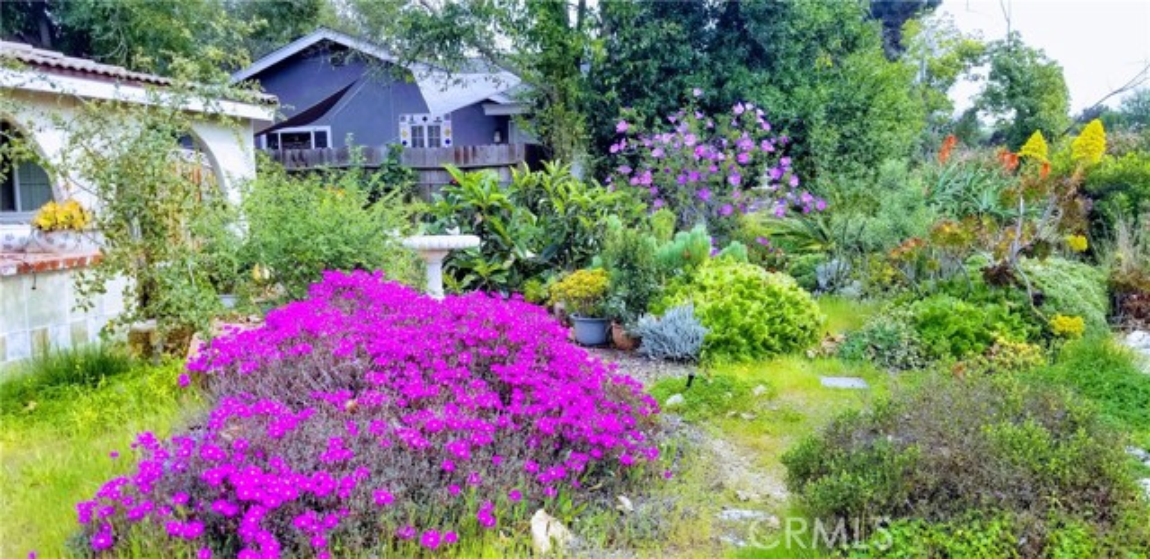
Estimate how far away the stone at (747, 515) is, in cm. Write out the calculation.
Edge pixels: (717, 515), (770, 515)
Physical span ≈ 20.8 cm
Apparent span = 770 - 717 = 53 px
Focal length ≈ 830 px
Depth = focal length × physical span / apparent span = 830 × 20.8 / 53 = 325.7 cm
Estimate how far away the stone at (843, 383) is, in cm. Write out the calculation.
Edge pixels: (820, 382), (867, 383)
Physical span ≈ 30.1 cm
Apparent span = √((867 - 820)² + (383 - 382)²) = 47 px
Depth = focal length × physical span / apparent span = 830 × 30.1 / 47 = 531.6 cm
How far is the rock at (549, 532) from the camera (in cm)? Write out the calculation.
Edge pixels: (541, 508), (541, 555)
Physical span ≈ 16.0 cm
Apparent span = 555 - 508 = 47 px
Depth = focal length × physical span / apparent span = 830 × 16.0 / 47 = 282.6 cm
